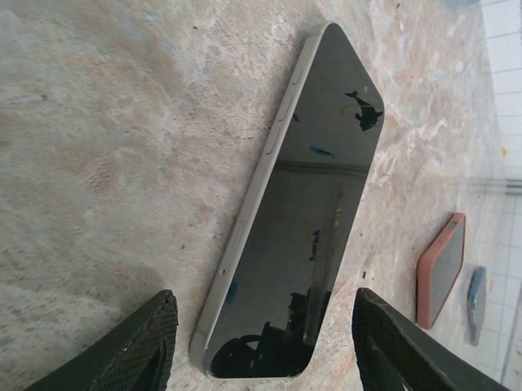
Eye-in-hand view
Input: Which is horizontally closer to the image's right edge, the bare phone located at (x=301, y=204) or the pink-cased phone located at (x=440, y=269)?
Output: the pink-cased phone
Input: Does the pink-cased phone located at (x=440, y=269) fall inside the left half of the frame?
Output: no
Input: Assuming the bare phone located at (x=301, y=204) and the pink-cased phone located at (x=440, y=269) were identical in real size, which would cover more pixels, the pink-cased phone located at (x=440, y=269) or the bare phone located at (x=301, y=204)?
Output: the bare phone
Input: Applying a synthetic depth-of-field filter focused right near the lens, which would lose more detail, the pink-cased phone located at (x=440, y=269) or the bare phone located at (x=301, y=204)?
Output: the pink-cased phone
Input: If rows were numbered upward starting from the bottom edge, which of the pink-cased phone located at (x=440, y=269) or the bare phone located at (x=301, y=204) would be in a lower-numbered row?
Output: the pink-cased phone
